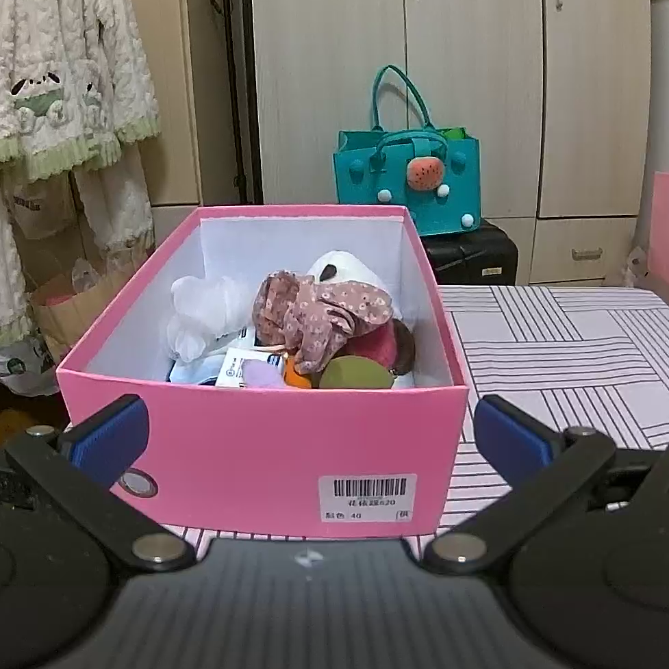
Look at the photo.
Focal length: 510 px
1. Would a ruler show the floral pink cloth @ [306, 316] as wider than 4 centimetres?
yes
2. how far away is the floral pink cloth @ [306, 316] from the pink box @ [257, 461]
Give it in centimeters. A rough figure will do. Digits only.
13
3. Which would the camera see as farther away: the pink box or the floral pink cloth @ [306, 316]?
floral pink cloth
